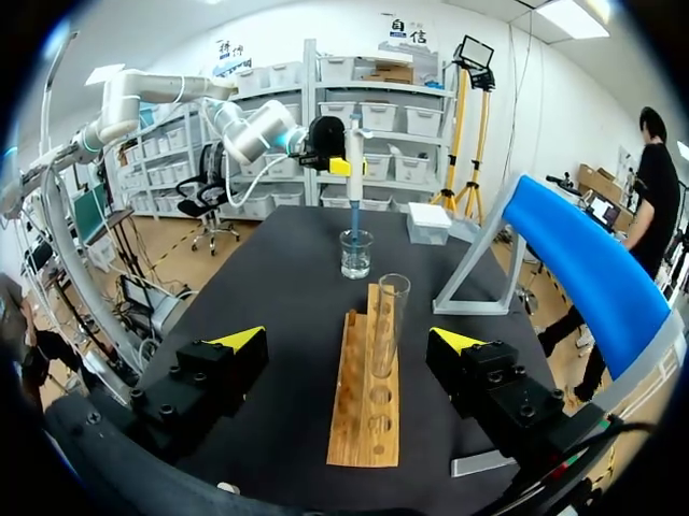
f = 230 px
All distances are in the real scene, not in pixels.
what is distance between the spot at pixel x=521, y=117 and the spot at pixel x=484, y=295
252.7 cm.
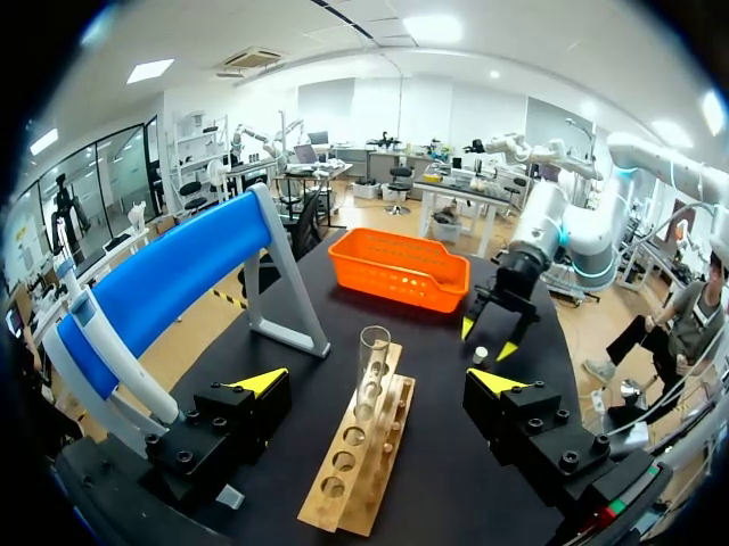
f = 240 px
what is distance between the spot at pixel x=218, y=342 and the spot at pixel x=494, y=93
547.4 cm.
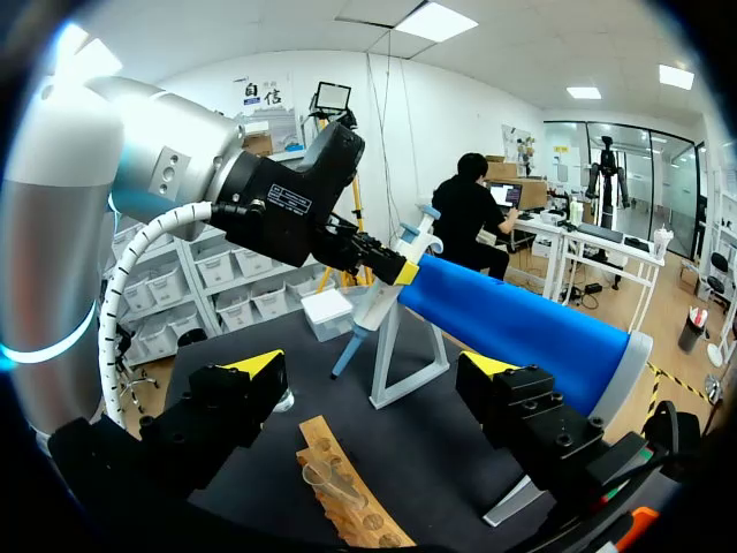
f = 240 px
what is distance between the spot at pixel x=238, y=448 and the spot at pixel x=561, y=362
46.6 cm.
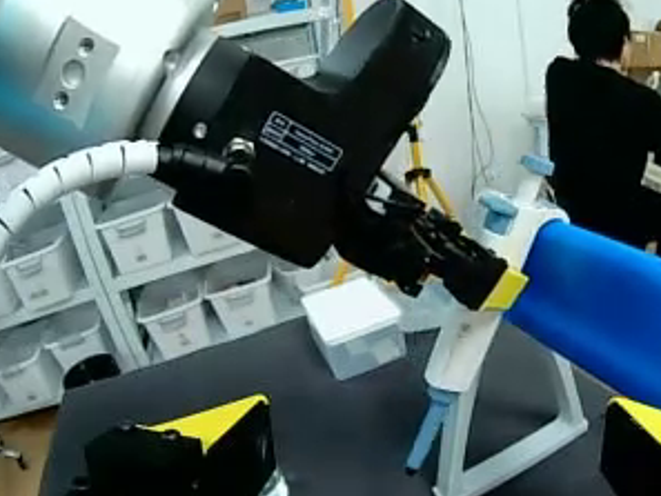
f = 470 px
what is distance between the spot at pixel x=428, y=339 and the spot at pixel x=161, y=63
54.6 cm.
